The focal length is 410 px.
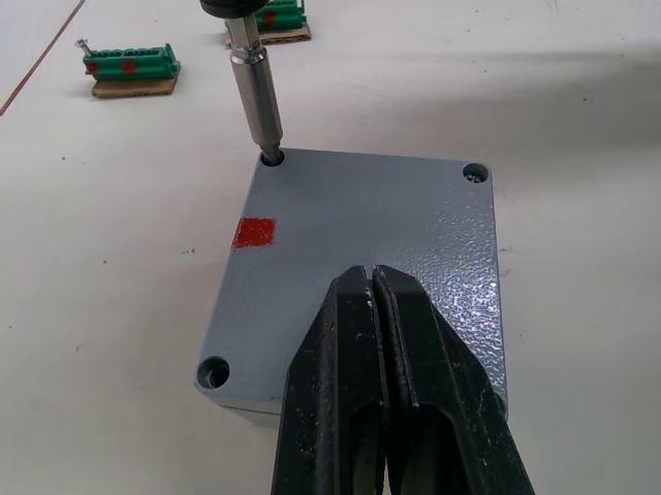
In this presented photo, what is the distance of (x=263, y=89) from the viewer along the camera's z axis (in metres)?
0.105

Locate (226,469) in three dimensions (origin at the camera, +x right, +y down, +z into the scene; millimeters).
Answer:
(-33, 72, 130)

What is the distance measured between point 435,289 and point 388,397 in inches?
1.63

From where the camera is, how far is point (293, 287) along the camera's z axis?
10.5 centimetres

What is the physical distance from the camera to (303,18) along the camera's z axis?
244 millimetres

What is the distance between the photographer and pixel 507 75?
0.743 ft

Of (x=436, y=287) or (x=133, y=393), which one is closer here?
(x=436, y=287)

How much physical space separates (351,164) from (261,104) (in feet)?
0.106

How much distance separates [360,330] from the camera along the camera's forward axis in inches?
2.77

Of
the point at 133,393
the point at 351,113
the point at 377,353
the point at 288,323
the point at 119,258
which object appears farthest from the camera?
the point at 351,113

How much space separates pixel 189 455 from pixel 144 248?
0.284ft

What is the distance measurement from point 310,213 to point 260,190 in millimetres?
17

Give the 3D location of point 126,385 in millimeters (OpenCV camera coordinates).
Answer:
(-73, 50, 145)

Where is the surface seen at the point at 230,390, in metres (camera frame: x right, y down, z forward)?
(-0.022, 0.033, 0.092)

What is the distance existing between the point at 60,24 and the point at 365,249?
0.914ft

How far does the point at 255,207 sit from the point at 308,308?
0.114 feet

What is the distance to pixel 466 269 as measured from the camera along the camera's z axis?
104 mm

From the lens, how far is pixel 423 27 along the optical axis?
25.2 centimetres

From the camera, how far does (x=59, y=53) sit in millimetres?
246

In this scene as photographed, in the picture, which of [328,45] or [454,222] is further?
[328,45]

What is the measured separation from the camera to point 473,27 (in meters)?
0.251

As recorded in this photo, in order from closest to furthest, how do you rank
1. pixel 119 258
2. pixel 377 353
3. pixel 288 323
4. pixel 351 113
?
pixel 377 353 → pixel 288 323 → pixel 119 258 → pixel 351 113
